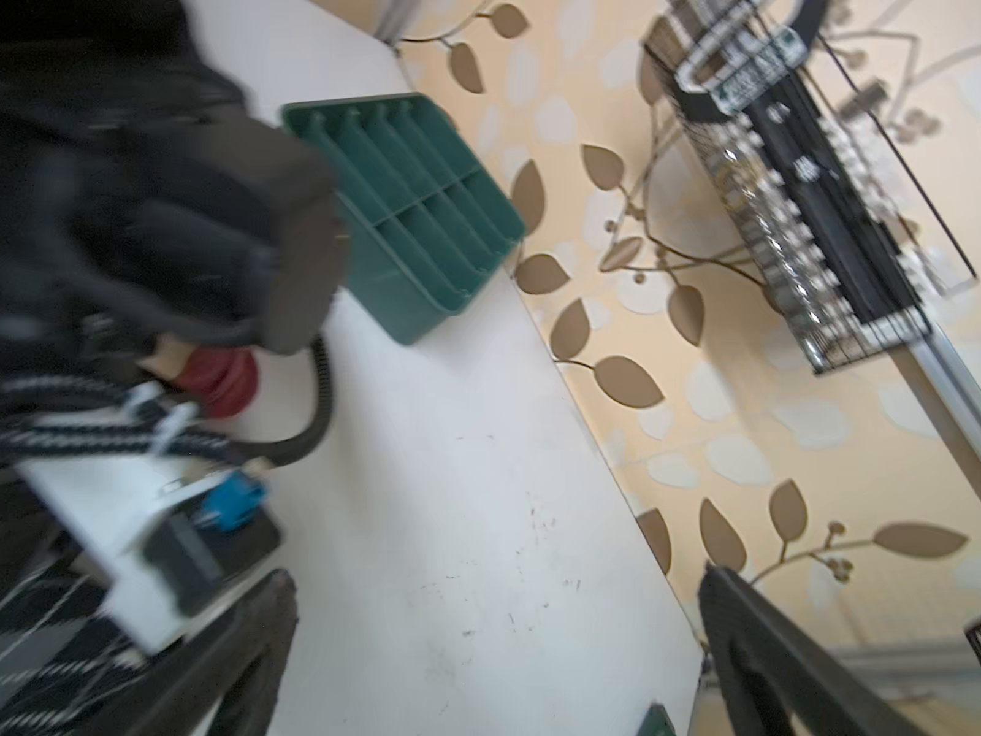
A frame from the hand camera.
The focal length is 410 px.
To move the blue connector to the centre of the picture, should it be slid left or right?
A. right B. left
A
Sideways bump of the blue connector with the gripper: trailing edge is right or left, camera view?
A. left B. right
B
